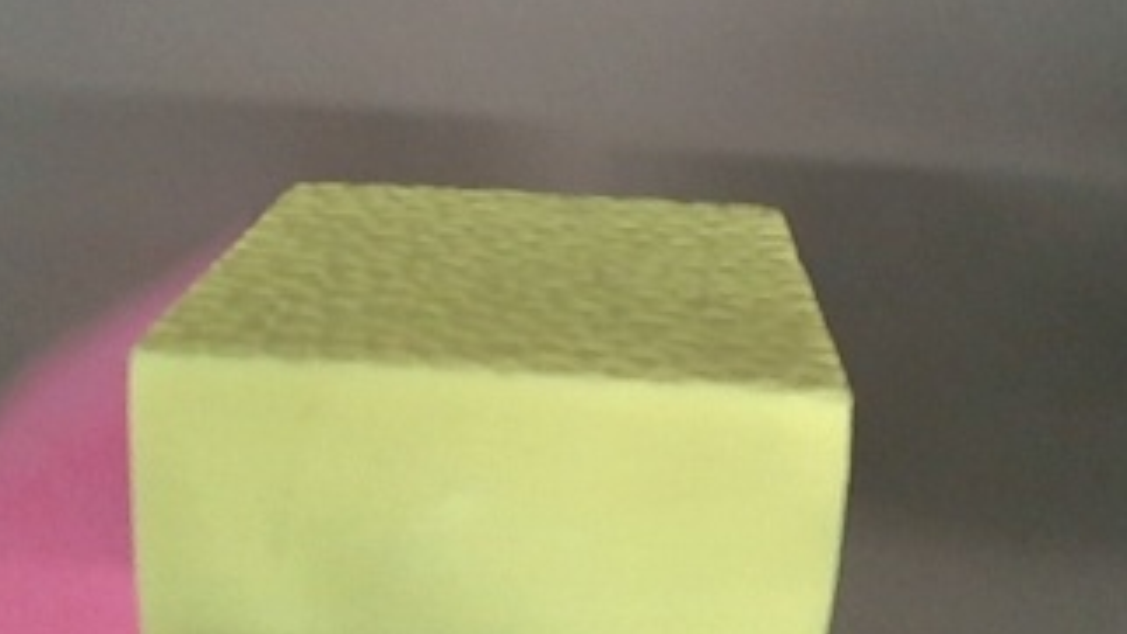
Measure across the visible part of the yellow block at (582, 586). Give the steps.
Actual size ~ 5.7 cm
Endpoints: (141, 586), (831, 586)
Size in the image = 831 - 141 = 690 px
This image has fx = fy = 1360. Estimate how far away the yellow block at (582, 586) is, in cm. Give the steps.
Distance from the camera = focal length * actual size / size in the image = 1360 * 5.7 / 690 = 11.2 cm
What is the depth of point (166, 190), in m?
0.258
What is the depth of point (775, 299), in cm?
13.6
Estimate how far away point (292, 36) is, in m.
0.249
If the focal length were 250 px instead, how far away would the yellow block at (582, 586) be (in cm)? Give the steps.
Distance from the camera = focal length * actual size / size in the image = 250 * 5.7 / 690 = 2.1 cm
